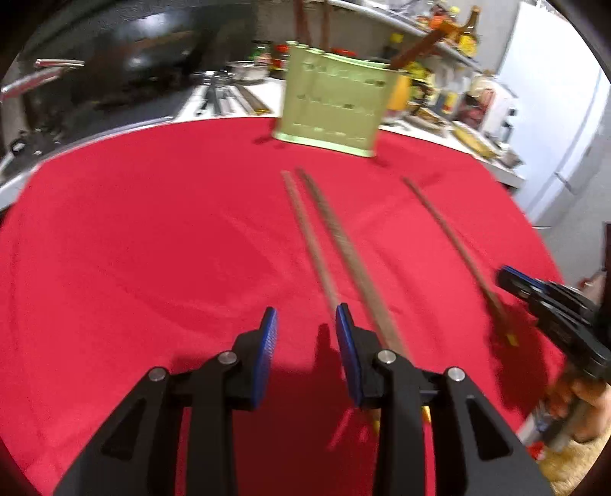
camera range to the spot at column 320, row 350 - 14.0 cm.
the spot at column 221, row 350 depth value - 12.9 cm.
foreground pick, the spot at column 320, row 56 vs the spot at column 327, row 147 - The spot at column 320, row 56.
